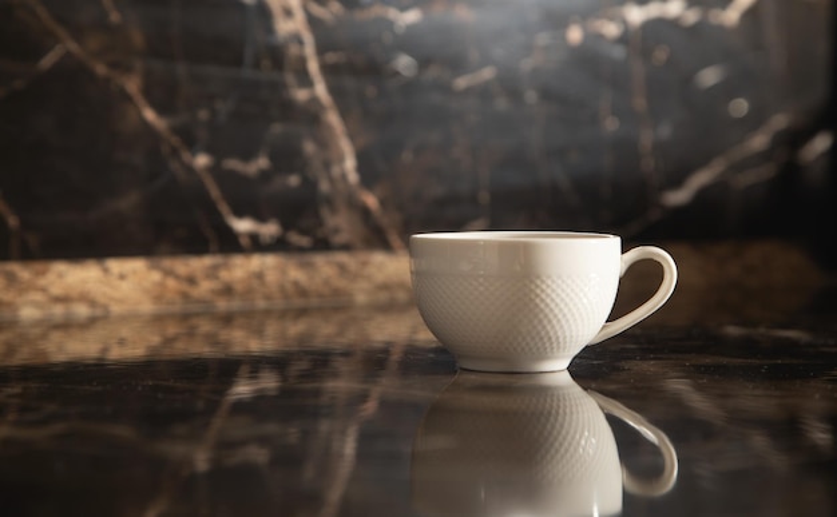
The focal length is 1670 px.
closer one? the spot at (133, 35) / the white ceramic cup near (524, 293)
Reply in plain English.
Comparing how far the spot at (133, 35) and the white ceramic cup near (524, 293) are from the camera, the nearer is the white ceramic cup near (524, 293).

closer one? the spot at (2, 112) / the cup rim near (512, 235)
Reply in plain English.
Comparing how far the spot at (2, 112) and the cup rim near (512, 235) are from the camera, the nearer is the cup rim near (512, 235).

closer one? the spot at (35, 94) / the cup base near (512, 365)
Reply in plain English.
Comparing how far the spot at (35, 94) and the cup base near (512, 365) are from the camera, the nearer is the cup base near (512, 365).

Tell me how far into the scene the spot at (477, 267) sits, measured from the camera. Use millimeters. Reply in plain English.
Relative to the camera, the spot at (477, 267) sits at a depth of 712 millimeters.

